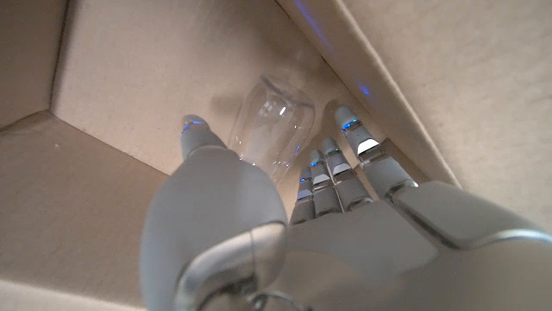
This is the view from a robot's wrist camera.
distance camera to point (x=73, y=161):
6.8in
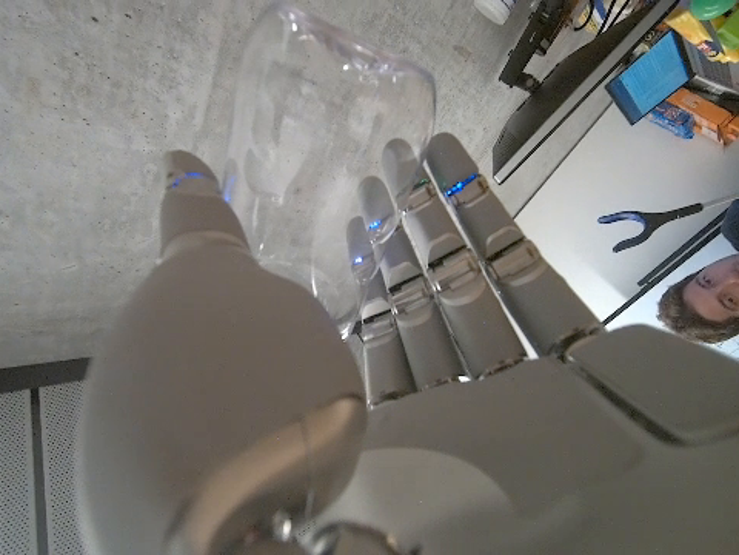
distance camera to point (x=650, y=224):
36.0in
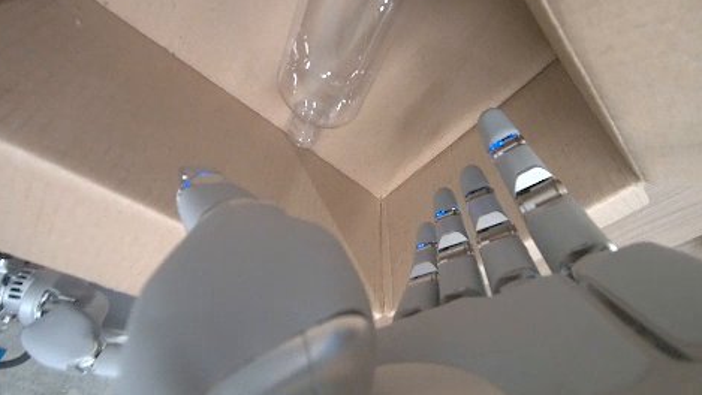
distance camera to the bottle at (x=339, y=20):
9.4in
